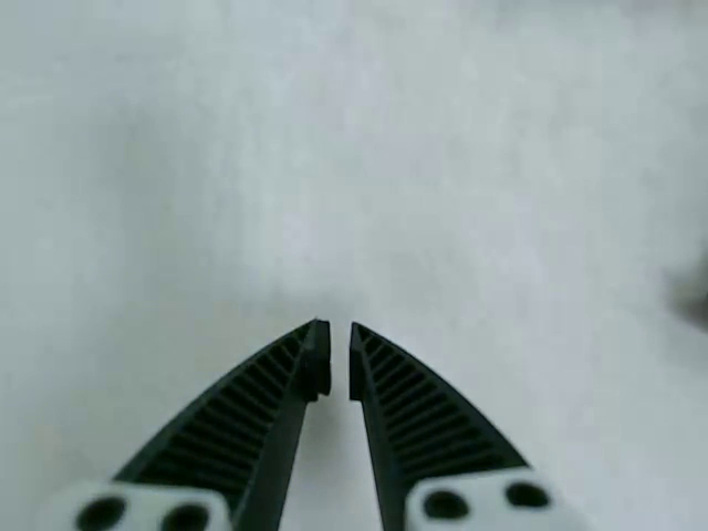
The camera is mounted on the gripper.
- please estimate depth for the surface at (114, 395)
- 16.4 centimeters
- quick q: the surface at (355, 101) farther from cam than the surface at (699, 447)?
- yes
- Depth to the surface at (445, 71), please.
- 14.8 centimeters
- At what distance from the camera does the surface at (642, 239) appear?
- 13.1 centimeters
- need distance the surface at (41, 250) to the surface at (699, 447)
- 21.0 centimeters
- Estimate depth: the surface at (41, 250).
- 17.7 centimeters
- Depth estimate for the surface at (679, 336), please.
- 12.7 centimeters
